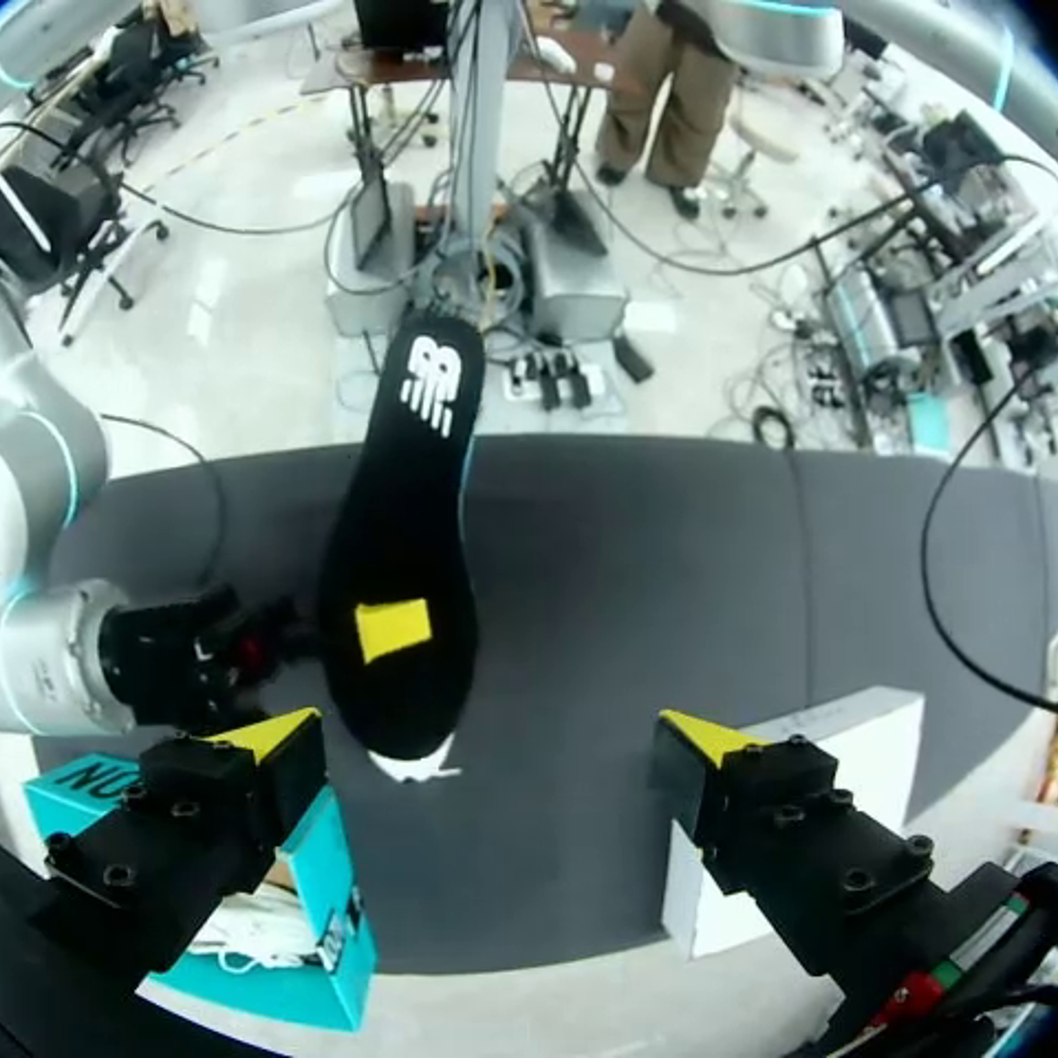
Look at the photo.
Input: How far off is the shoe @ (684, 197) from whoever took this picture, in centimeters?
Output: 145 centimeters
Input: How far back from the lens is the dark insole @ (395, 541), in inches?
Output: 9 inches
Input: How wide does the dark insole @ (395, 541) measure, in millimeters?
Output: 69 millimeters
